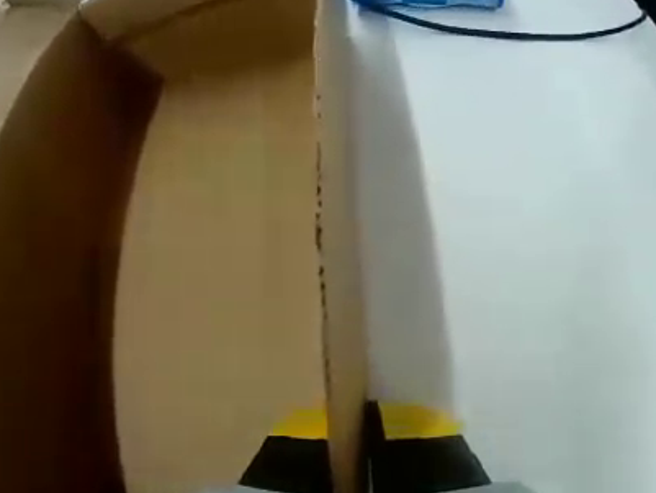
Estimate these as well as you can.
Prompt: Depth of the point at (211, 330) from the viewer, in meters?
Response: About 0.144m from the camera.

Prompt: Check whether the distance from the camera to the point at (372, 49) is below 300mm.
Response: yes

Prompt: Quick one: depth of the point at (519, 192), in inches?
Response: Around 5.3in.

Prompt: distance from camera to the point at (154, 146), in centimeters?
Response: Roughly 18.5cm.

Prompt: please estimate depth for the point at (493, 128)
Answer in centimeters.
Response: Estimated at 14.8cm.

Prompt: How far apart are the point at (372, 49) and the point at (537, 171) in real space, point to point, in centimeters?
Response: Roughly 11.8cm in a straight line.

